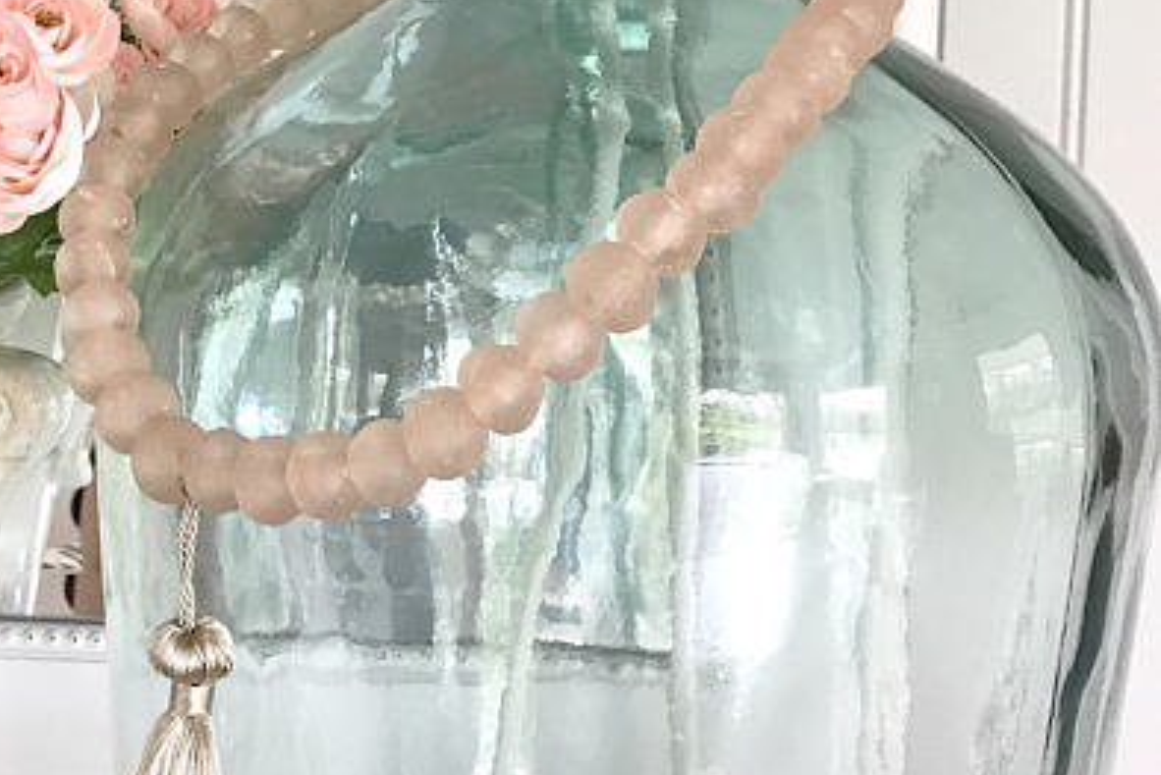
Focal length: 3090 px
Input: depth from camera for the point at [926, 614]
Output: 765 millimeters
Input: i need the depth for the beaded garland
Output: 728 millimeters
Input: Which is farther from the spot the photo was taken from, the point at [434, 166] or the point at [45, 517]?
Output: the point at [45, 517]
Input: What distance is the point at [520, 237] from the camera at?
Output: 762 millimeters
